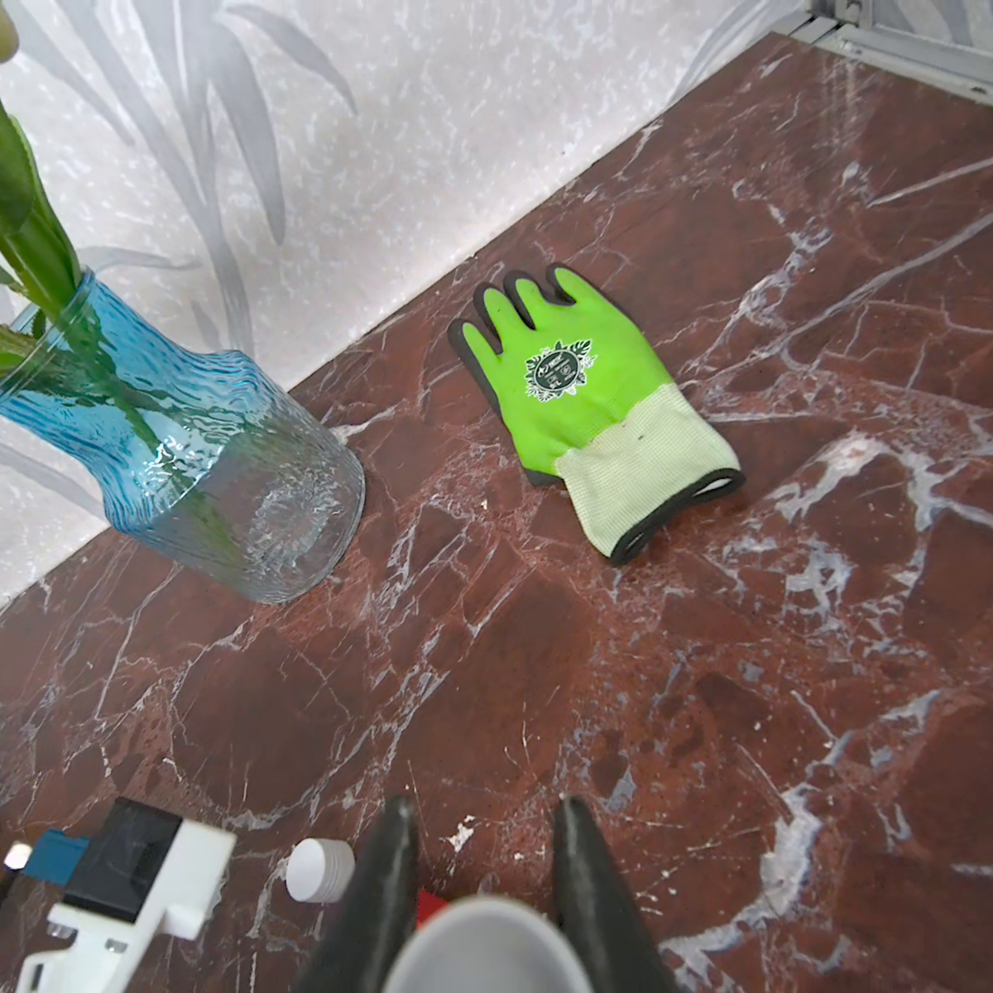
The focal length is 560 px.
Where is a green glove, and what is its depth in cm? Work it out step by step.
Position in the image: (607, 429)
Opposite edges: (519, 457), (654, 352)
Apparent span = √((654 - 519)² + (457 - 352)²) = 171 px
Real span ≈ 9.4 cm
Distance = focal length × real span / apparent span = 560 × 9.4 / 171 = 30.8 cm
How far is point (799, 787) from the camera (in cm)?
20.4
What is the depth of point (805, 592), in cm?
23.4
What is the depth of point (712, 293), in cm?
33.6
